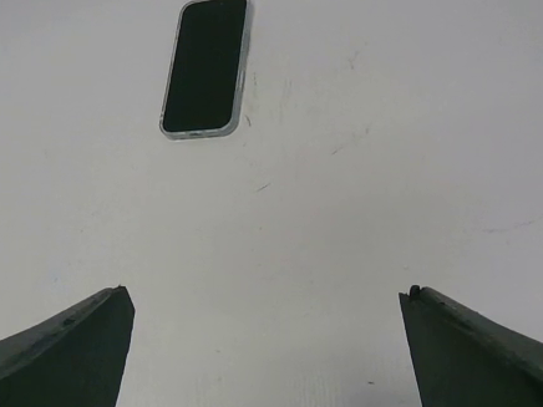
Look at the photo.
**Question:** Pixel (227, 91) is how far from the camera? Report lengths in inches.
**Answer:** Depth: 17.5 inches.

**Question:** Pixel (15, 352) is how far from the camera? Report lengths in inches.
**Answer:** Depth: 3.5 inches.

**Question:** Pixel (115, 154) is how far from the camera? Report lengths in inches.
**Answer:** Depth: 18.4 inches.

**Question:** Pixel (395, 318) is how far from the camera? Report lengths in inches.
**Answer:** Depth: 13.0 inches.

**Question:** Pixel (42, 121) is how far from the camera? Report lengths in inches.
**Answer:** Depth: 20.3 inches.

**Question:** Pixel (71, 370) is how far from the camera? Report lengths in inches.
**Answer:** Depth: 4.0 inches.

